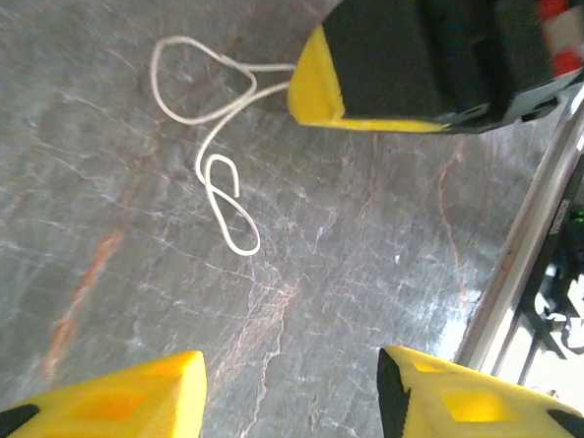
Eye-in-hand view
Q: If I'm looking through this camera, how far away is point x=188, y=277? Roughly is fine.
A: It's about 6 in away.
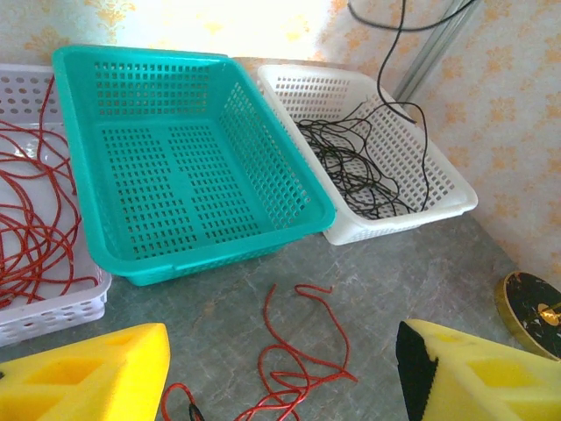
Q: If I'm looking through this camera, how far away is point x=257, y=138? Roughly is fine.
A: It's about 20 in away.
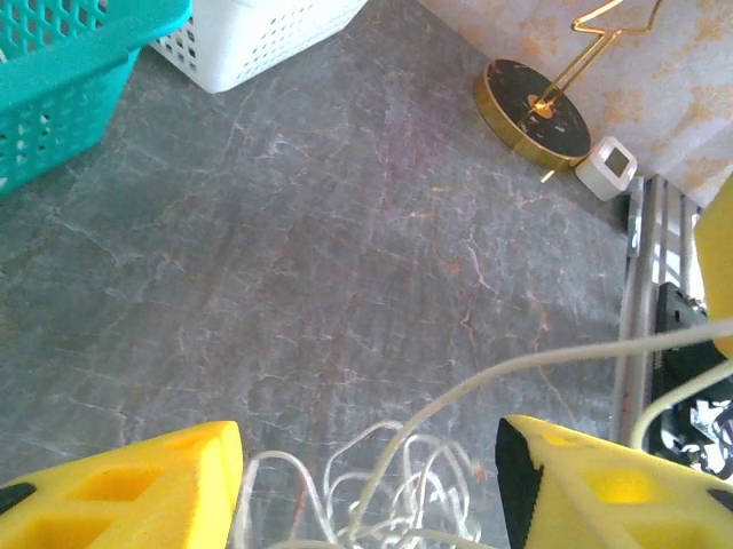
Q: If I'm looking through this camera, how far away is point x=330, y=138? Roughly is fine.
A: It's about 14 in away.
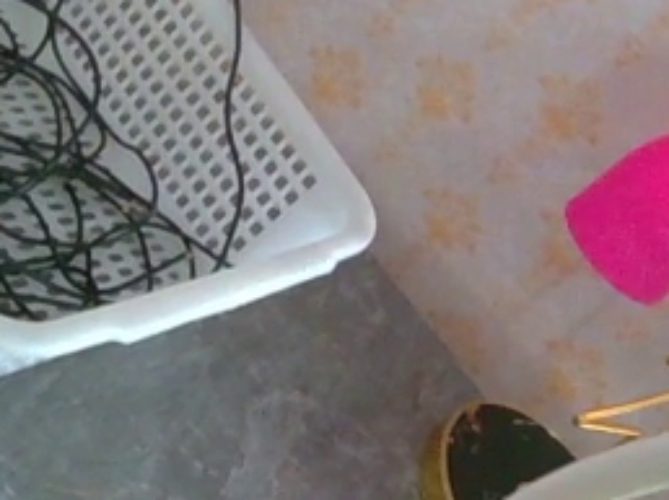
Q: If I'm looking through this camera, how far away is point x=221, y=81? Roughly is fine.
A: It's about 23 in away.
